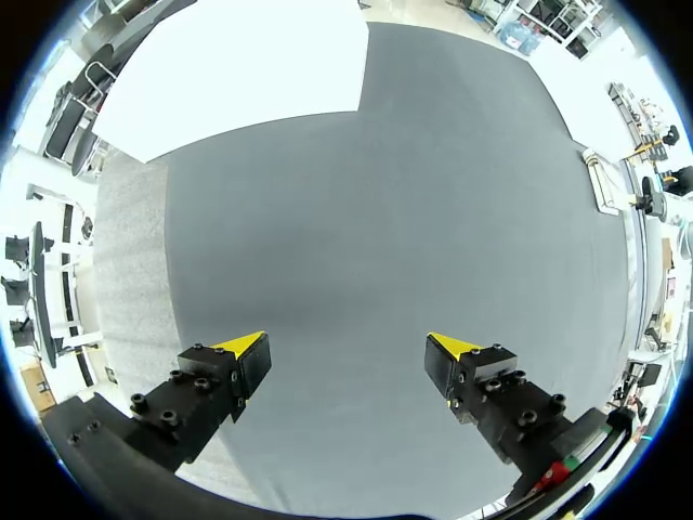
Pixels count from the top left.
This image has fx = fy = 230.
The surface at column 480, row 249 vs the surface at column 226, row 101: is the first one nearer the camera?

no

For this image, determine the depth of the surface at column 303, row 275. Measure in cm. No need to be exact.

approximately 27 cm

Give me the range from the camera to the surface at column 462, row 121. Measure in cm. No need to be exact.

approximately 29 cm

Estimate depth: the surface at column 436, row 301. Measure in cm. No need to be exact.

approximately 27 cm

